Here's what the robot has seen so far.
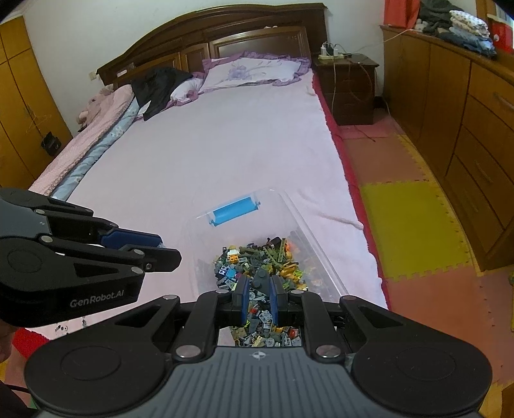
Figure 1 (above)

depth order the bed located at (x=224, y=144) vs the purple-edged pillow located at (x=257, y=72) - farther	the purple-edged pillow
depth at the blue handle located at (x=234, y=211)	0.45 meters
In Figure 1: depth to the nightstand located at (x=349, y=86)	1.40 meters
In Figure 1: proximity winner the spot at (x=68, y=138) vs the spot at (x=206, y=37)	the spot at (x=206, y=37)
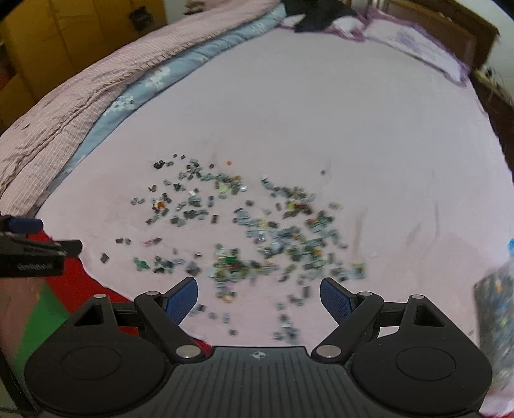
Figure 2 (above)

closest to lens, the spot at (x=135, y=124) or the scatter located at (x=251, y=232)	the scatter located at (x=251, y=232)
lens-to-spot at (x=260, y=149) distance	0.50 meters
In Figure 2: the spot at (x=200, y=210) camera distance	0.42 meters
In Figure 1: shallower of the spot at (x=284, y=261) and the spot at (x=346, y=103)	the spot at (x=284, y=261)
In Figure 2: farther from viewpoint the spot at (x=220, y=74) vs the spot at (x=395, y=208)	the spot at (x=220, y=74)
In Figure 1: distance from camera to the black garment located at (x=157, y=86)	1.45 meters
